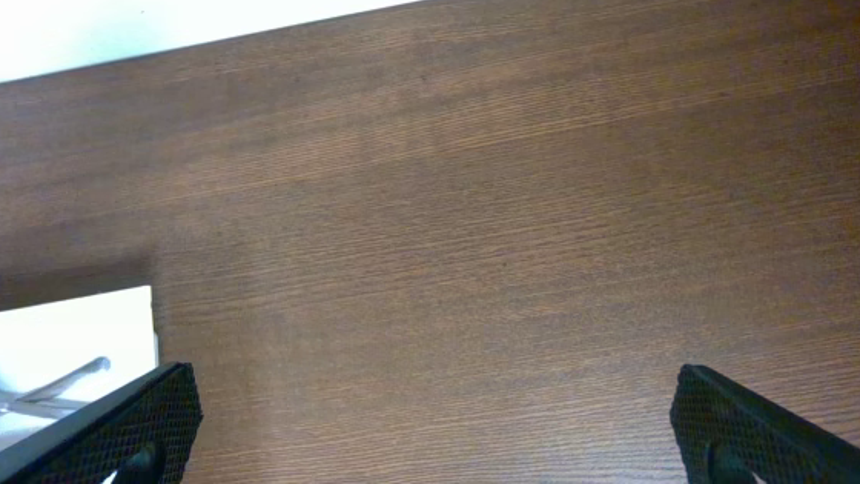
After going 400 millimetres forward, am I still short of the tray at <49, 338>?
no
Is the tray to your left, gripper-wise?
yes
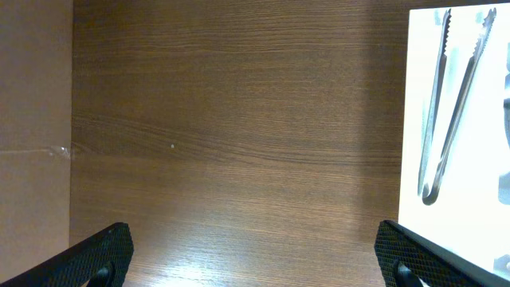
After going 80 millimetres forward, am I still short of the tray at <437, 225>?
yes
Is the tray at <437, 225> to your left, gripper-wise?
no
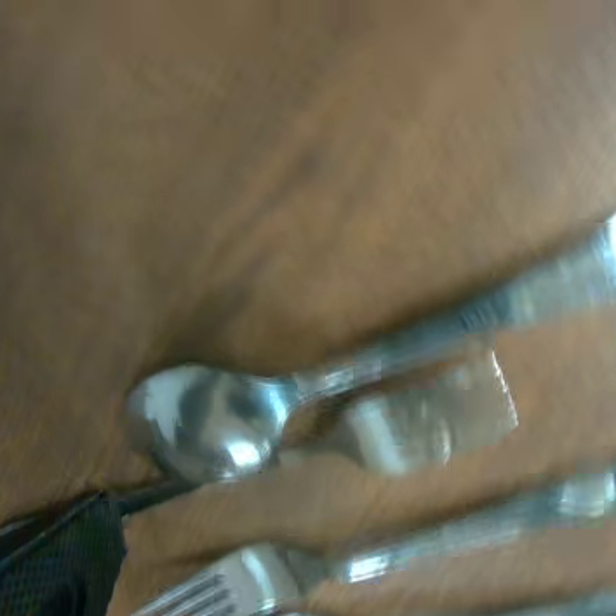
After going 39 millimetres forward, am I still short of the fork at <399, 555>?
yes
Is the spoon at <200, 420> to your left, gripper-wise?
yes
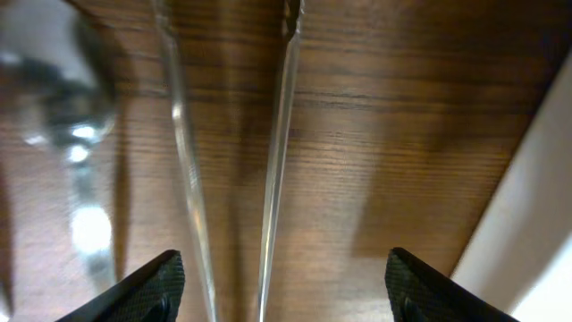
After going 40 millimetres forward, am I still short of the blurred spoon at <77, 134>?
no
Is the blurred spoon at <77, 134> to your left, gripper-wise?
yes
